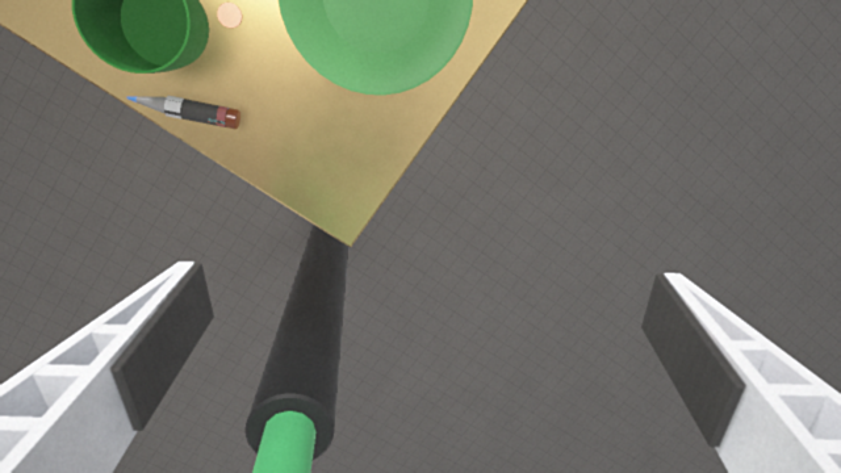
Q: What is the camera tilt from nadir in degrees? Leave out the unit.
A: 19
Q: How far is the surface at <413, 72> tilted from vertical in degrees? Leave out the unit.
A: 63
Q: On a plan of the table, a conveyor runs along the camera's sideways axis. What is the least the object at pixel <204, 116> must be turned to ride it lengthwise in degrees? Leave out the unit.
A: 12
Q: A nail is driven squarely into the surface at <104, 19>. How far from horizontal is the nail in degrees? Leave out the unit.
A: 5
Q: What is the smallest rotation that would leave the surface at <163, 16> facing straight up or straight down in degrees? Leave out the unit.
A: 0
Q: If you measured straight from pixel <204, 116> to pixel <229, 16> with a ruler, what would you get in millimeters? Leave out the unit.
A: 84
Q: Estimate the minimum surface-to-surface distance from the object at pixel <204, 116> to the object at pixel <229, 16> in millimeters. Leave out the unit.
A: 63
